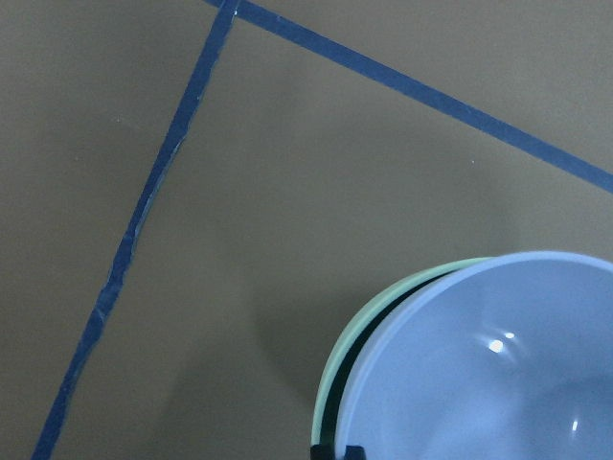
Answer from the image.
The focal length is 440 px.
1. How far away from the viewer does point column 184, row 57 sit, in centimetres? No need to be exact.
23 cm
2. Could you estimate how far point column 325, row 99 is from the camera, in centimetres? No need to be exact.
24 cm
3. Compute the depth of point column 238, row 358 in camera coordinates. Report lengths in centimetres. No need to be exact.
25 cm
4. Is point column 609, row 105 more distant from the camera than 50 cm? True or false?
false
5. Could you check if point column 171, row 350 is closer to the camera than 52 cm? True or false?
true
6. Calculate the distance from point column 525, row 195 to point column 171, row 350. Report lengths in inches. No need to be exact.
8 in
